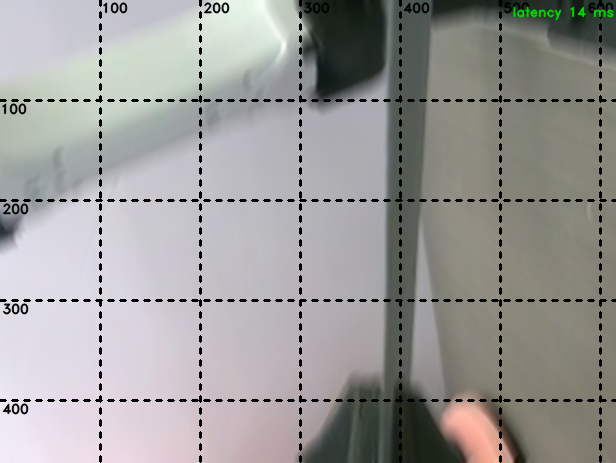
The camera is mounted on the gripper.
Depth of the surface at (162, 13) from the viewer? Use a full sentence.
The surface at (162, 13) is at a depth of 0.734 m.
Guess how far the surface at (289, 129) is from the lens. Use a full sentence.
The camera's distance to the surface at (289, 129) comes out to 0.789 m.
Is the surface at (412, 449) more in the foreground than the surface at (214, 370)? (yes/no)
Yes.
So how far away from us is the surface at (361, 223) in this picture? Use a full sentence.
From the look of it, the surface at (361, 223) is 0.842 m from the camera.
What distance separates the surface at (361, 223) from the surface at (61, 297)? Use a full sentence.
A string stretched from the surface at (361, 223) to the surface at (61, 297) would measure 0.334 m.
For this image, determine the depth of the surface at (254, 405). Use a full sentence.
The image puts the surface at (254, 405) at a depth of 0.891 m.
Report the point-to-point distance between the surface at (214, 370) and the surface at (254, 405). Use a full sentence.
The distance of the surface at (214, 370) from the surface at (254, 405) is about 0.073 m.
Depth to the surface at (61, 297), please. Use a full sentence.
The depth at the surface at (61, 297) is 0.791 m.
